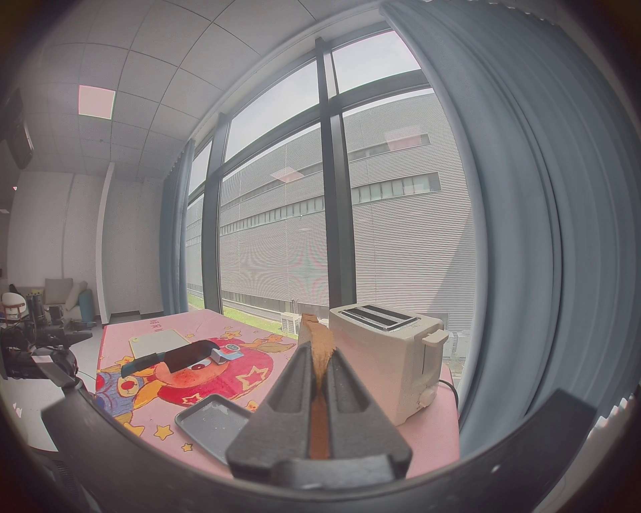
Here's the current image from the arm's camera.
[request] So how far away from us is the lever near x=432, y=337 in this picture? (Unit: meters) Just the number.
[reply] 0.200
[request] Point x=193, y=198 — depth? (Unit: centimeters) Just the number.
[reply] 193.9
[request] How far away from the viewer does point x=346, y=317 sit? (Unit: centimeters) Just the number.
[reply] 29.9
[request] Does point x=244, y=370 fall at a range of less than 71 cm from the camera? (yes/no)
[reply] Yes
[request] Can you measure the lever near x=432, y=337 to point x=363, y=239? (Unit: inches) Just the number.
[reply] 23.8
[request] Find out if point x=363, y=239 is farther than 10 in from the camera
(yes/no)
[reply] Yes
